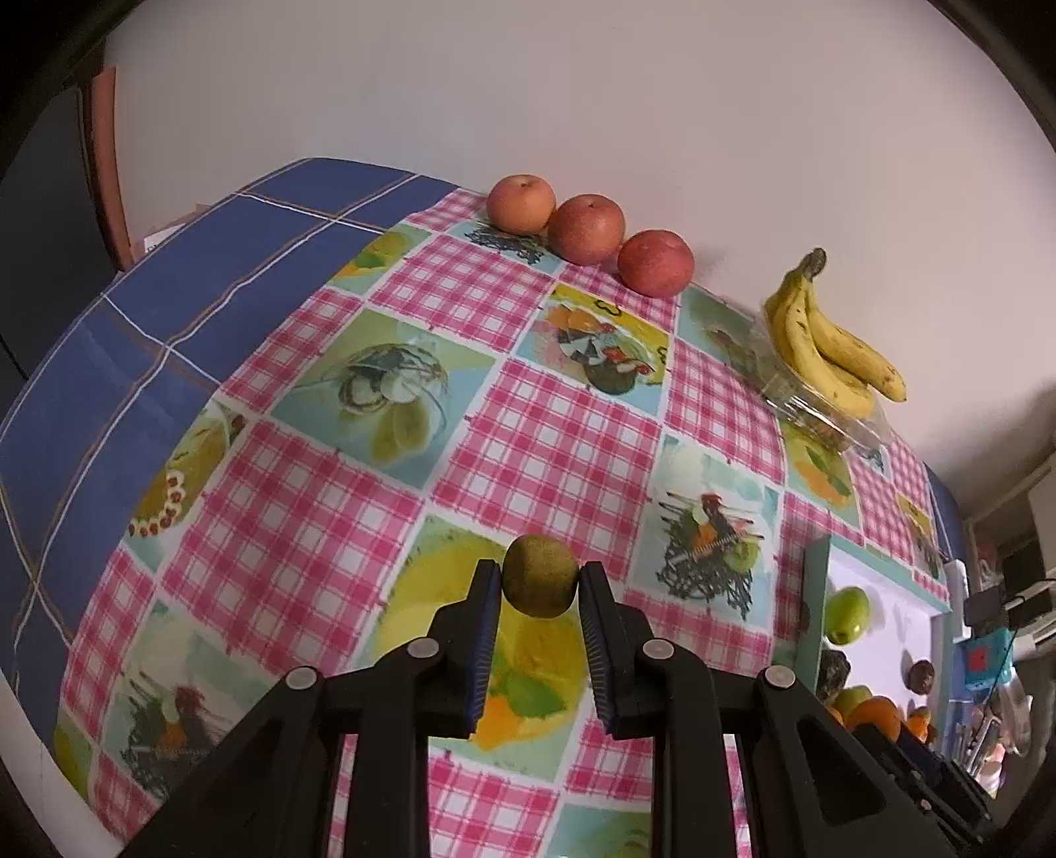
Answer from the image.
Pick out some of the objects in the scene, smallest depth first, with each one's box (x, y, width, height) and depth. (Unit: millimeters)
dark purple fruit: [816, 648, 35, 56], 189 mm
green apple: [824, 587, 46, 59], 213 mm
yellow banana: [806, 284, 100, 118], 303 mm
yellow banana: [785, 280, 89, 139], 305 mm
yellow banana: [764, 248, 63, 119], 316 mm
clear plastic container: [748, 311, 144, 142], 319 mm
red apple: [548, 194, 77, 71], 337 mm
red apple: [486, 174, 70, 61], 340 mm
red apple: [617, 230, 78, 68], 341 mm

